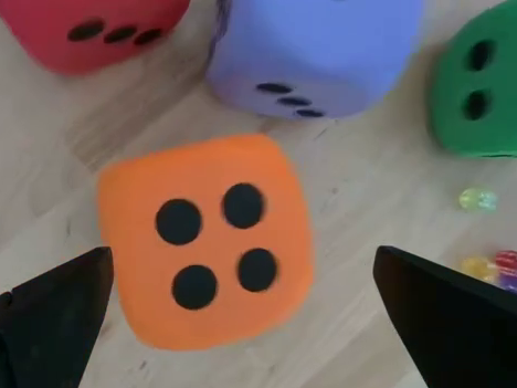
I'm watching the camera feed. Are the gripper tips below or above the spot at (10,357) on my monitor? above
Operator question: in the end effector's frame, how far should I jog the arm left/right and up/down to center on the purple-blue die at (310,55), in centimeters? right by 3.0 cm, up by 6.0 cm
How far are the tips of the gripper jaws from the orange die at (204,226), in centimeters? 2.9 cm
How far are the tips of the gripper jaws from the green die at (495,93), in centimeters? 17.7 cm
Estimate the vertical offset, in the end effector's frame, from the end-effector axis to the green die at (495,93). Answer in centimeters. up by 4.3 cm
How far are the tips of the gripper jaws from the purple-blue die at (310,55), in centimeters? 8.7 cm
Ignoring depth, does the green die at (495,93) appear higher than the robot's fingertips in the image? yes
